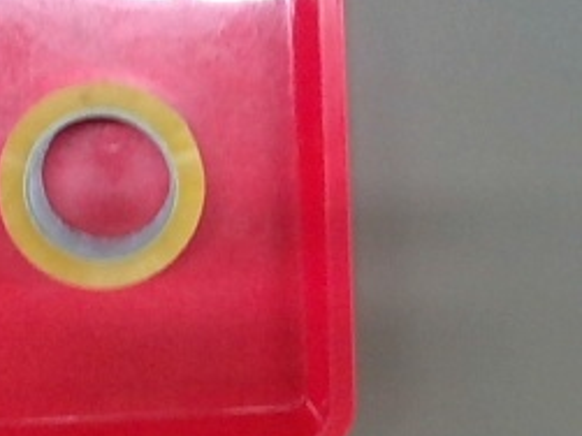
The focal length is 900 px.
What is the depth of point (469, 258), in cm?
53.6
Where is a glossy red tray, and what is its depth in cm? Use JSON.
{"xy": [105, 68], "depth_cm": 52.3}
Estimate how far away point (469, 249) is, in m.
0.535
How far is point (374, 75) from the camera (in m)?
0.524
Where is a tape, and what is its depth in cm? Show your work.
Pixel: (79, 258)
Endpoints: (102, 82), (102, 288)
Size in the image = 288 − 82 = 206 px
True size ≈ 11.1 cm
Depth = focal length × true size / size in the image = 900 × 11.1 / 206 = 48.5 cm
